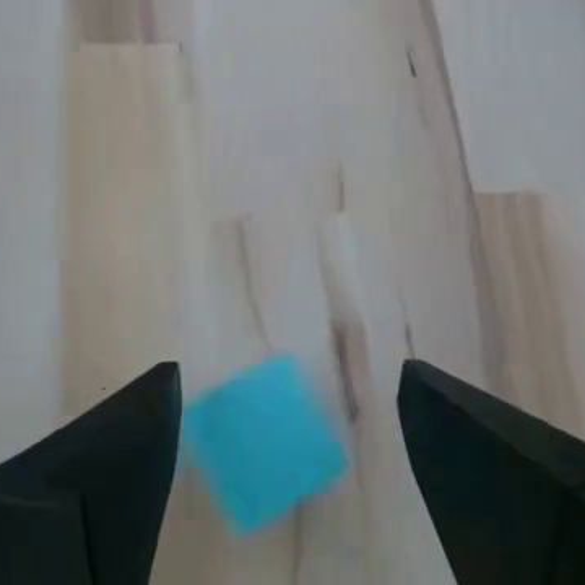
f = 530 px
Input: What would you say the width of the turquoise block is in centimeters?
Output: ~3.6 centimetres
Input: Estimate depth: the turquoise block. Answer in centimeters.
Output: ~14.0 centimetres
